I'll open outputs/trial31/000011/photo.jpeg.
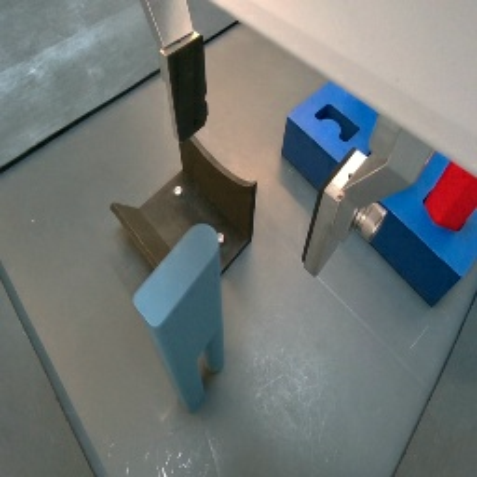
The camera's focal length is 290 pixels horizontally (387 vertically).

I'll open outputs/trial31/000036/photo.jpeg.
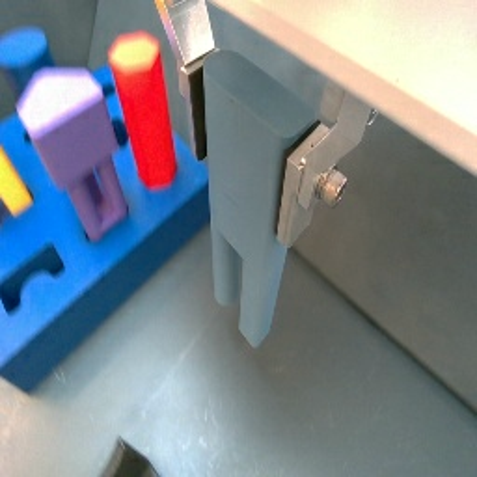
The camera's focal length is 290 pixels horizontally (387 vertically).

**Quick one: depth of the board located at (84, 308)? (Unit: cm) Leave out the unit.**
26.1

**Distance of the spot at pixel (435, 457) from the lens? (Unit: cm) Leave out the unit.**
24.1

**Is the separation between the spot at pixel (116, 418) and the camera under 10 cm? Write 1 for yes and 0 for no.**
0

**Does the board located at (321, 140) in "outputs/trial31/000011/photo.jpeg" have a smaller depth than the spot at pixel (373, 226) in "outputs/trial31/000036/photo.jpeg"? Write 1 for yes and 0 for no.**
0

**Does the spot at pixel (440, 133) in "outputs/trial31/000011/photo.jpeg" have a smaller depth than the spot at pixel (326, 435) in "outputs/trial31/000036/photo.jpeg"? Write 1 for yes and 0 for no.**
1

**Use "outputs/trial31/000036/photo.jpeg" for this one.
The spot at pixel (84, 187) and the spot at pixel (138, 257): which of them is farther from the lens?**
spot at pixel (138, 257)

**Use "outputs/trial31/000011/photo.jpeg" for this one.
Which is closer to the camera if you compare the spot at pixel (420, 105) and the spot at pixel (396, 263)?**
spot at pixel (420, 105)

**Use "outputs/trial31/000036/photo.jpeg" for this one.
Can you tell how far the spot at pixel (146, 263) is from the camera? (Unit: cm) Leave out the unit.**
29.7

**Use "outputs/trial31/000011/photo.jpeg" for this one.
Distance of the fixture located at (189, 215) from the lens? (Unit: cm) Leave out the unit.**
35.1

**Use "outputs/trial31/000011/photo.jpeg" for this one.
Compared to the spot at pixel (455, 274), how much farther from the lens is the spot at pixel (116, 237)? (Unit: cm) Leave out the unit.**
7.1

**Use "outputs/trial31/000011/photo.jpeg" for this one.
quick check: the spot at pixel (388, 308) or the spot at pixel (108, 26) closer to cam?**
spot at pixel (388, 308)

